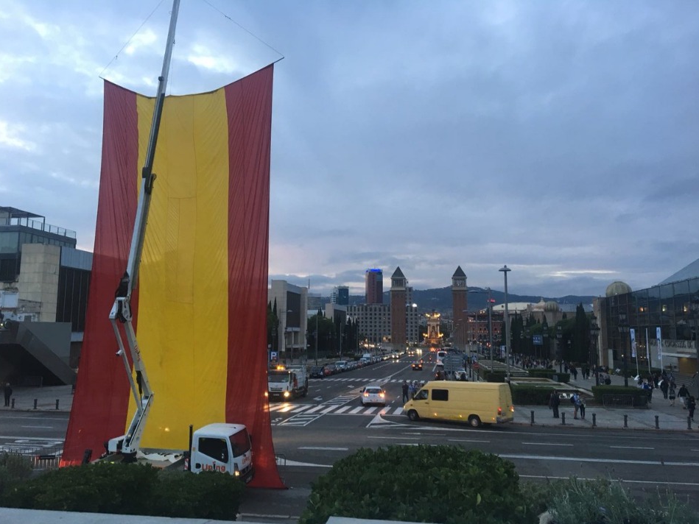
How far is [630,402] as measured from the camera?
3532 centimetres

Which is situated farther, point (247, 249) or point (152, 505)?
point (247, 249)

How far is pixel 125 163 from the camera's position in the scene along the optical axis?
16718 millimetres

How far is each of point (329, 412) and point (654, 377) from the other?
35.8 metres

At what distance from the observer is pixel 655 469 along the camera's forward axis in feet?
58.5

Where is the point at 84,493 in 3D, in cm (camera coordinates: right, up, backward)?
(-364, -318, -698)

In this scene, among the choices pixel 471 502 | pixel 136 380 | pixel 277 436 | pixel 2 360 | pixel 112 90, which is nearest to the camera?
pixel 471 502

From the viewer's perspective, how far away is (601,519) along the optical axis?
17.8 ft

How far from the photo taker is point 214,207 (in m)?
15.9

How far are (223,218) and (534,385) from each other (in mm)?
33416

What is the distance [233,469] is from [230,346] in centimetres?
355

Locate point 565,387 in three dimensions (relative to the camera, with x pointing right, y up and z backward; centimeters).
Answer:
(1800, -1047, -4248)

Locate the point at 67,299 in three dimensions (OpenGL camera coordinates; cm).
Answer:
(-2982, -393, -5372)

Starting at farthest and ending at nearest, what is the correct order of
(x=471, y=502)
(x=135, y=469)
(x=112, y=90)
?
(x=112, y=90) > (x=135, y=469) > (x=471, y=502)

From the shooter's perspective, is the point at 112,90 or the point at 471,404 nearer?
the point at 112,90

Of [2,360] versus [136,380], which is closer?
[136,380]

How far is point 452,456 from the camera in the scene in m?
7.49

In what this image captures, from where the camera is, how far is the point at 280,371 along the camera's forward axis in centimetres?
3958

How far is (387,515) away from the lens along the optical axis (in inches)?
215

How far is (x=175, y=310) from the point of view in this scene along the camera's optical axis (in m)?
15.6

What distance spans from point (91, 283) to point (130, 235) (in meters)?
2.10

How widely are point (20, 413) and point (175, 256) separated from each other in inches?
945

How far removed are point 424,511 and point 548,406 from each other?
112 ft
